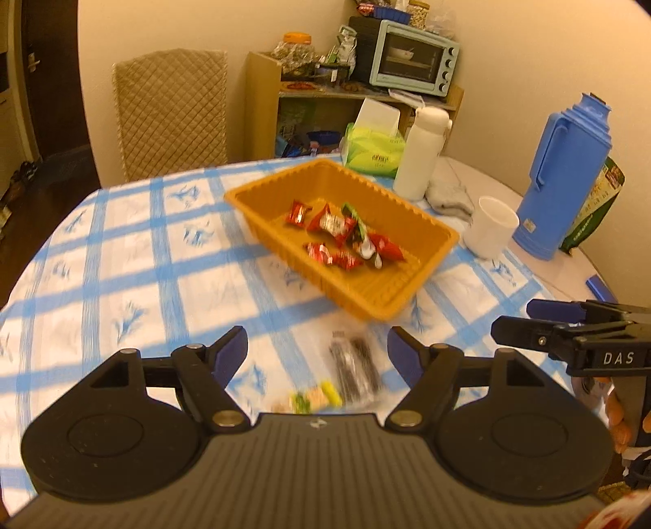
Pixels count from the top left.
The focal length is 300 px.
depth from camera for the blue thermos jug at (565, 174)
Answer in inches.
Looks like 16.5in.

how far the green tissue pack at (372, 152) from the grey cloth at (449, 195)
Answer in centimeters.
My estimate is 18.4cm.

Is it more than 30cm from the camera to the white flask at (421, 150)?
Yes.

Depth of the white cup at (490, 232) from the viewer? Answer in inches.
Around 17.5in.

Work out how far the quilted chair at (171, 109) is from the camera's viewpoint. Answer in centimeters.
Roughly 94.1cm.

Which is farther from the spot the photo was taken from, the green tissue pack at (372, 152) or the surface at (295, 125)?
That's the surface at (295, 125).

